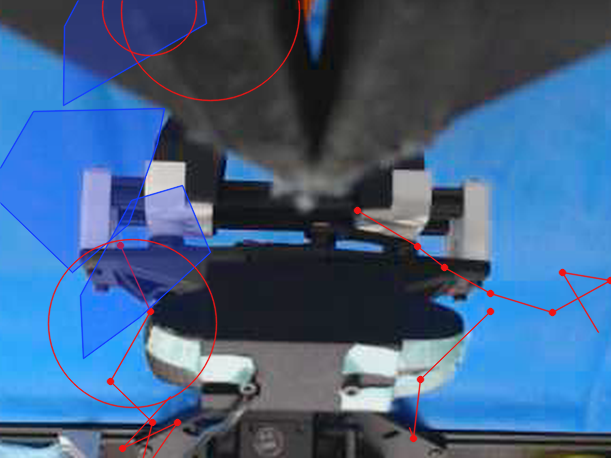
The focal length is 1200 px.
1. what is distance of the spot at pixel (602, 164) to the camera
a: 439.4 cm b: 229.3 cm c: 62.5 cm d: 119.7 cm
c
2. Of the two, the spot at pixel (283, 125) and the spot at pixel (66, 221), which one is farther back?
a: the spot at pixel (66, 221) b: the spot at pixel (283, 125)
a
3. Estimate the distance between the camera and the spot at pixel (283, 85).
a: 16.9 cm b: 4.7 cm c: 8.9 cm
c
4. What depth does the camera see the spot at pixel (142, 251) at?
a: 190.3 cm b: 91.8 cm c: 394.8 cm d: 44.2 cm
d
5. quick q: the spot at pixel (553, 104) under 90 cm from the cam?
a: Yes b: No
a
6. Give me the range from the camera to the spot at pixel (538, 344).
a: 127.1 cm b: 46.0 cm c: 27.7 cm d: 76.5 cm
d
